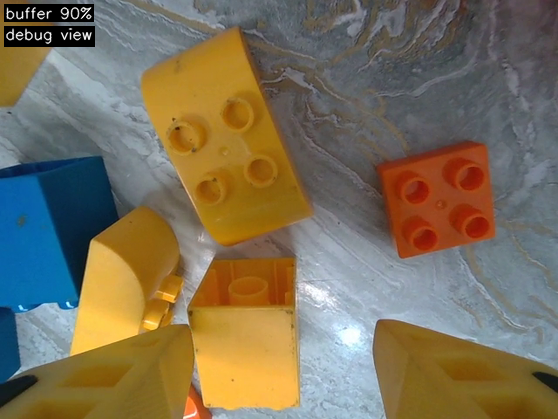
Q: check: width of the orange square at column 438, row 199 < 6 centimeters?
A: Yes
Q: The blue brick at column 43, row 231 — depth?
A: 9.3 centimeters or so.
